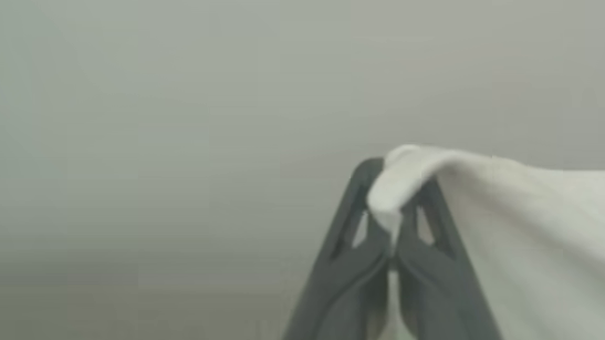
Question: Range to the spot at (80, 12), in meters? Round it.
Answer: 0.51 m.

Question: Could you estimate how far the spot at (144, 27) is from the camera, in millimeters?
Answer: 513 mm.

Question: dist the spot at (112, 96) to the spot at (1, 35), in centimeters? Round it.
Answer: 10 cm.

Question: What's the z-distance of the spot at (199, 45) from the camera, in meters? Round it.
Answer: 0.52 m.

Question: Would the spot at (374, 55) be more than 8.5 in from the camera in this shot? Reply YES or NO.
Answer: YES.

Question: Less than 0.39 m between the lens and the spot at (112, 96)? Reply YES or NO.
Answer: NO.

